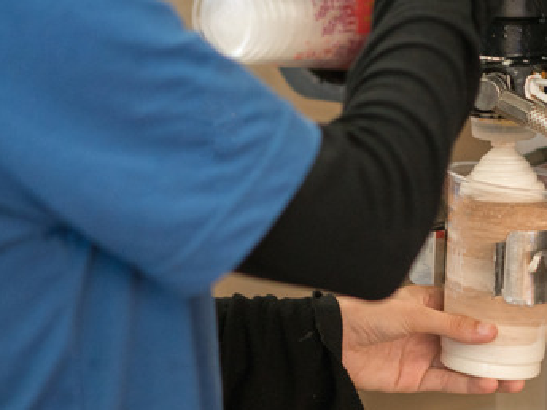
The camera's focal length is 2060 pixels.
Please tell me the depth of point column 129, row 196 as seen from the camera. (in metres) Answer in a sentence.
Measured from the camera, point column 129, row 196 is 1.19 metres away.
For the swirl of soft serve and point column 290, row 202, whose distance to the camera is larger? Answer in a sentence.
Out of the swirl of soft serve and point column 290, row 202, the one further from the camera is the swirl of soft serve.
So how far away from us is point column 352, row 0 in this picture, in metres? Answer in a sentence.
The z-distance from the camera to point column 352, row 0 is 1.56 metres.
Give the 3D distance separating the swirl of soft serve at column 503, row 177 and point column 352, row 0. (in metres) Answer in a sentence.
The estimated distance from point column 352, row 0 to the swirl of soft serve at column 503, row 177 is 0.19 metres.
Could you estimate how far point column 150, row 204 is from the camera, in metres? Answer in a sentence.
The camera sees point column 150, row 204 at a depth of 1.19 metres.
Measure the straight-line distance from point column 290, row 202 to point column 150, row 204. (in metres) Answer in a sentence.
The distance separating point column 290, row 202 and point column 150, row 204 is roughly 0.08 metres.
